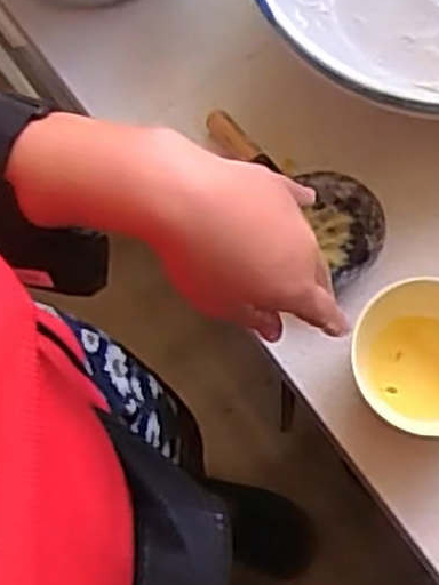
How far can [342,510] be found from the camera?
4.562ft

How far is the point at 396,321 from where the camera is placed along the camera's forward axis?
68.5 centimetres

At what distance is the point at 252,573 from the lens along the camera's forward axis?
1386 mm

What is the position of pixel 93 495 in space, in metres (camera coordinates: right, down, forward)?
(-0.057, 0.093, 0.443)

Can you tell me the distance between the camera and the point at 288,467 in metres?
1.424

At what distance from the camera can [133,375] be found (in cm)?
71.8

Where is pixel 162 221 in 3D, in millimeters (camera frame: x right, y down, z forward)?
(-26, -34, 438)

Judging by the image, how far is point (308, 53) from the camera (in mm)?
648

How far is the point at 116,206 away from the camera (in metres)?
0.437

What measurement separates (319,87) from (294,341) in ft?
0.787

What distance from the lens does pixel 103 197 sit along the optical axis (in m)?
0.435

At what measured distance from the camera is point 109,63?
834 millimetres

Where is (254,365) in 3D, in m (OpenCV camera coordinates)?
(0.058, 0.113, 1.465)
